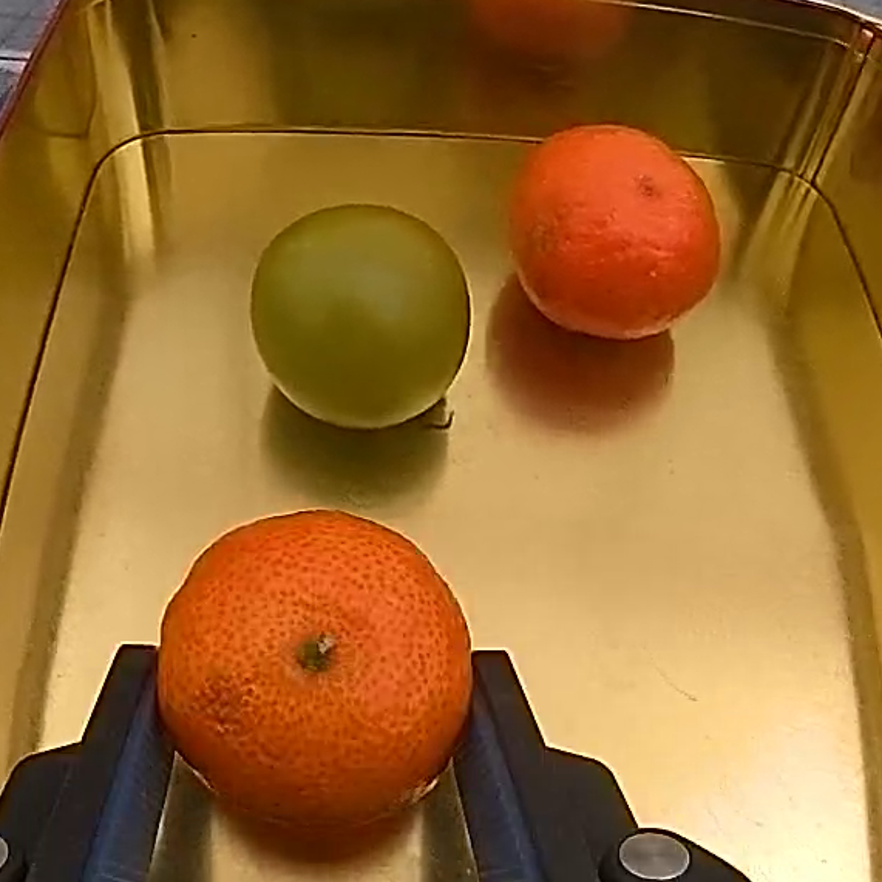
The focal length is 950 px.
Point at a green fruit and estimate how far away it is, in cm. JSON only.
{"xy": [360, 297], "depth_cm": 14.8}
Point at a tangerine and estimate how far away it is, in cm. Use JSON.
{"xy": [317, 680], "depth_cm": 10.3}
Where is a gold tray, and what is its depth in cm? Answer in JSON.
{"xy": [814, 563], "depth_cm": 15.5}
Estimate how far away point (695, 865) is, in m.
0.073
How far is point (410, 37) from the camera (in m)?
0.191
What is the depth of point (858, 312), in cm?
18.4
